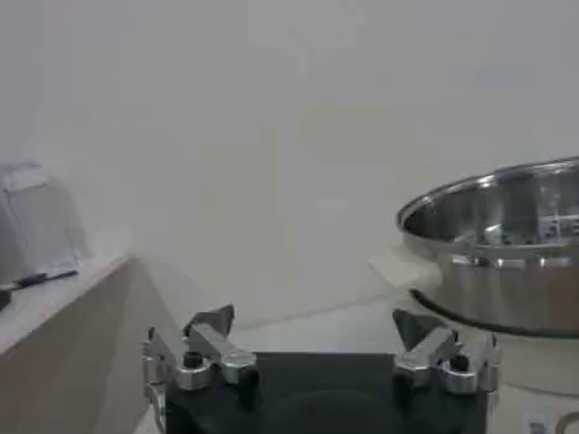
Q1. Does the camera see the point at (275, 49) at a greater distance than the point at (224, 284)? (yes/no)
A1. no

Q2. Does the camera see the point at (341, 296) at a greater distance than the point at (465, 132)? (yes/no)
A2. yes

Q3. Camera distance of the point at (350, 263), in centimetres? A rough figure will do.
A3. 75 cm

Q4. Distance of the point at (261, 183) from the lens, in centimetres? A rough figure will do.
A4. 73 cm

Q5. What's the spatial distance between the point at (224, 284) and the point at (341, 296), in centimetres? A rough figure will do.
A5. 23 cm

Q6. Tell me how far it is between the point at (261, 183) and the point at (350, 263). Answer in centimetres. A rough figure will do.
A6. 22 cm

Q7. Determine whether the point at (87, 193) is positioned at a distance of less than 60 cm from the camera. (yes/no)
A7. no

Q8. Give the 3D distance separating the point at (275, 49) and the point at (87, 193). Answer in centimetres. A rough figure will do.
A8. 44 cm

